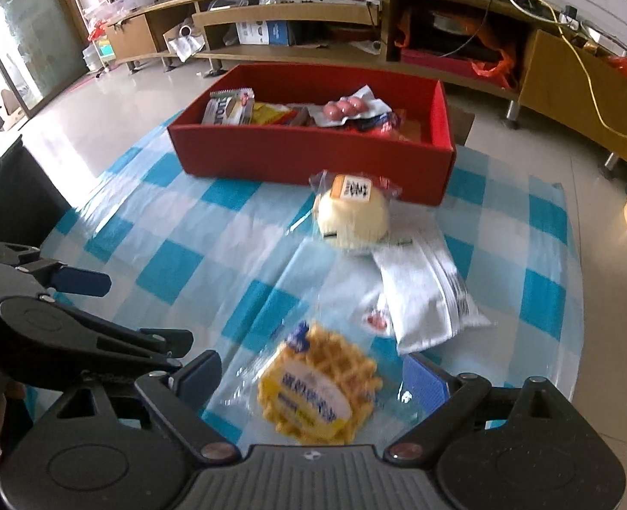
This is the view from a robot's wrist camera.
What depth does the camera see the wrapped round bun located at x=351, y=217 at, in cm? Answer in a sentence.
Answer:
The distance from the camera to the wrapped round bun located at x=351, y=217 is 23.2 cm.
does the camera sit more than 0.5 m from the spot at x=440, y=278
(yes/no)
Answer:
No
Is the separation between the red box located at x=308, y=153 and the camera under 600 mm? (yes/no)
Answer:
Yes
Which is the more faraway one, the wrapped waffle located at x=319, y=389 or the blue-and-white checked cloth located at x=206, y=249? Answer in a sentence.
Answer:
As for the wrapped waffle located at x=319, y=389 and the blue-and-white checked cloth located at x=206, y=249, the farther away is the blue-and-white checked cloth.
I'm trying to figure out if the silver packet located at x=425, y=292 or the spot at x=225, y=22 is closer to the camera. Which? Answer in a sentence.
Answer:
Out of the silver packet located at x=425, y=292 and the spot at x=225, y=22, closest to the camera is the silver packet located at x=425, y=292.
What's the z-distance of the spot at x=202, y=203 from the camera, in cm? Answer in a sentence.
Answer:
The camera sees the spot at x=202, y=203 at a depth of 31.4 cm.
